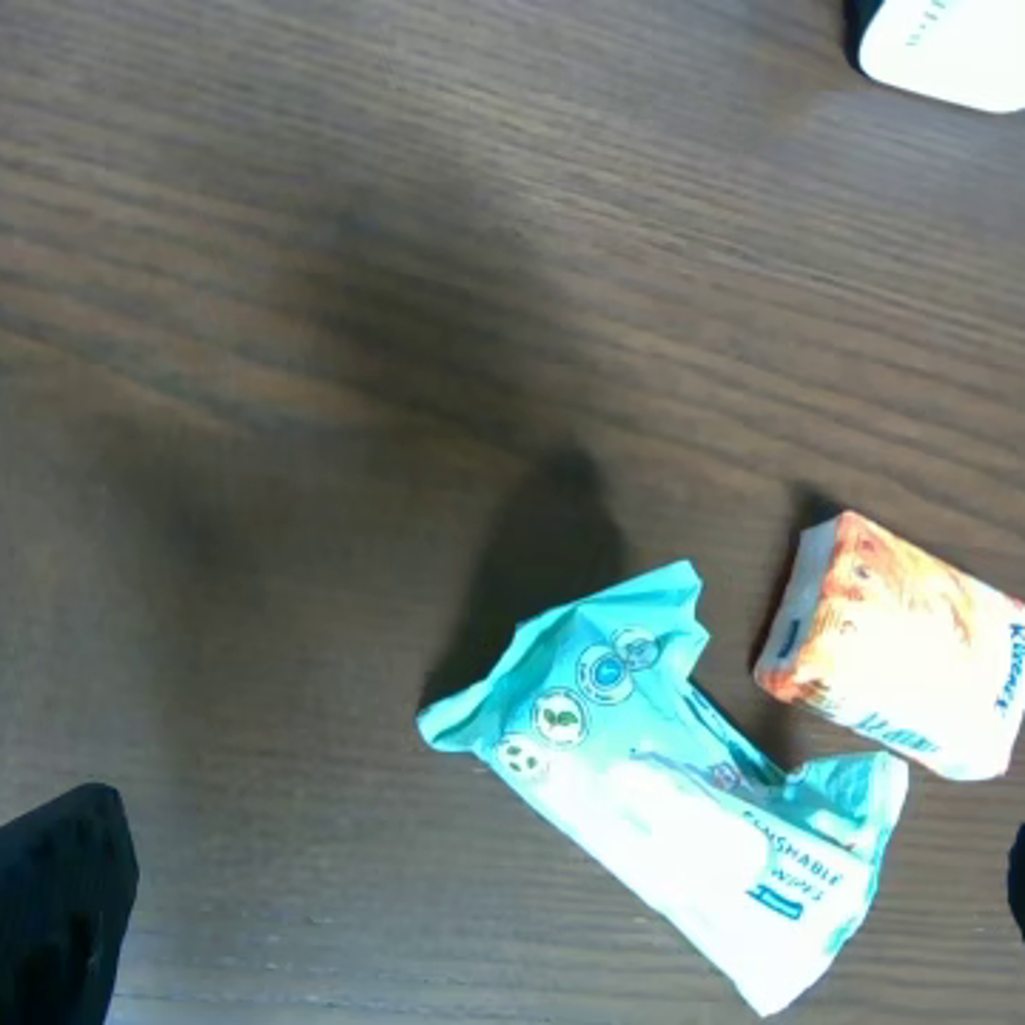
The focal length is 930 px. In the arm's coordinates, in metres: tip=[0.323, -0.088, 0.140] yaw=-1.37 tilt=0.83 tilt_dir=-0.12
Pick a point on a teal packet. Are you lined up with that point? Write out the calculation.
Teal packet: at (741, 841)
Spot straight below the gripper: (367, 829)
Gap right in the image: about 0.079 m
Gap up in the image: about -0.002 m
Image right, in the arm's axes = (cos(yaw), sin(yaw)) = (cos(-1.37), sin(-1.37)) = (0.199, -0.980)
Image up, in the arm's axes = (-sin(yaw), cos(yaw)) = (0.980, 0.199)
Move = gap right * image right + gap up * image up = 0.079 * (0.199, -0.980) + (-0.002) * (0.980, 0.199) = (0.014, -0.078) m
Goal = tip + move = (0.323, -0.088) + (0.014, -0.078) = (0.337, -0.166) m
Distance to move = sqrt(0.014^2 + (-0.078)^2) = 0.079 m
Lined up (within 0.02 m)? 0.079 >= 0.02, so no
